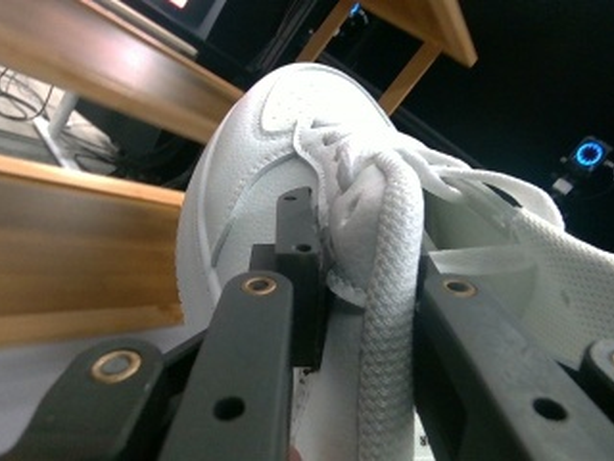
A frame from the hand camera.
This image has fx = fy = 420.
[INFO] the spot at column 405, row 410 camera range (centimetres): 7.6
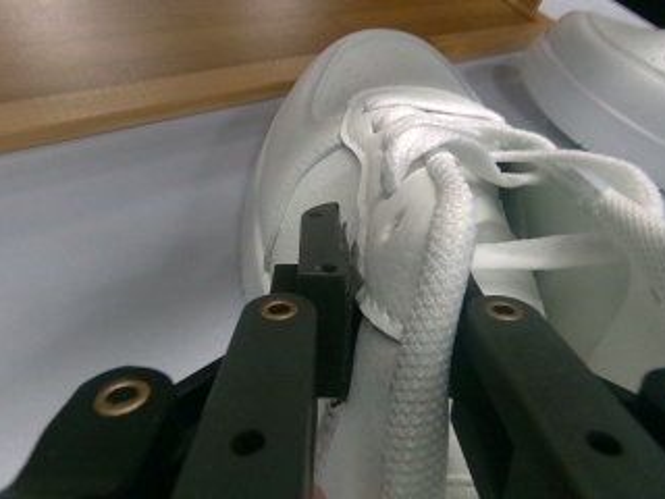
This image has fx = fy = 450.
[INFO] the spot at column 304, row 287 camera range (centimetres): 8.3
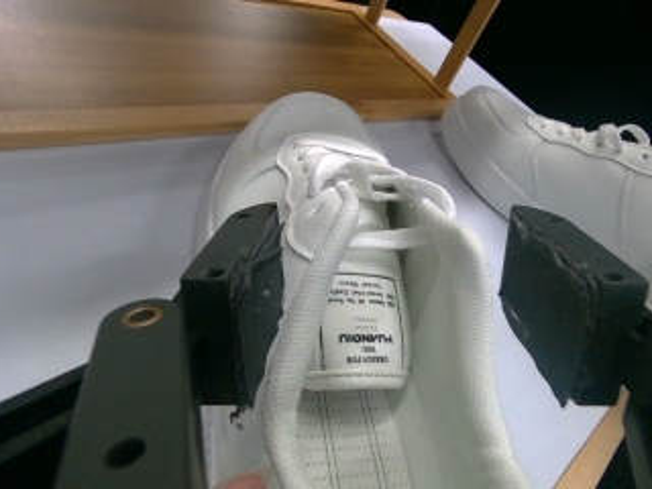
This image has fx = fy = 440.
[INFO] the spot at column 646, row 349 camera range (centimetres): 6.8
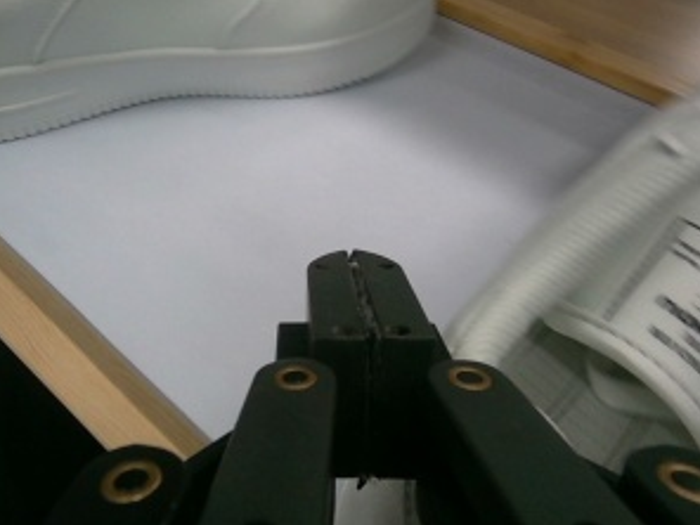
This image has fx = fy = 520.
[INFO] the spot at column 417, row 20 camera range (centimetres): 28.0
